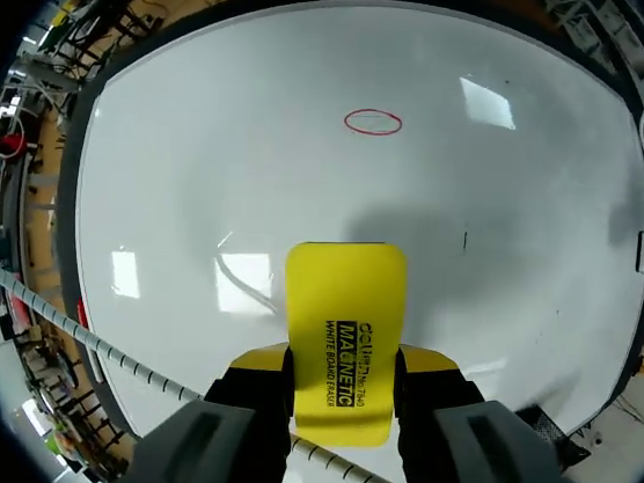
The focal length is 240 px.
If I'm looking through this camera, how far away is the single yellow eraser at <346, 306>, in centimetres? Roughly 9.0 centimetres from the viewpoint.
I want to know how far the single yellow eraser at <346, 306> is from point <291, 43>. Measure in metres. Around 0.214 metres.
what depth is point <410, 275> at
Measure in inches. About 6.3 inches from the camera.
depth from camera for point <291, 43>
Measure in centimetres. I'd estimate 16.2 centimetres.
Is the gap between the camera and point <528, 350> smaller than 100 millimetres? no
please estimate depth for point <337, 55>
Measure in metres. The camera is 0.158 metres from point <337, 55>.
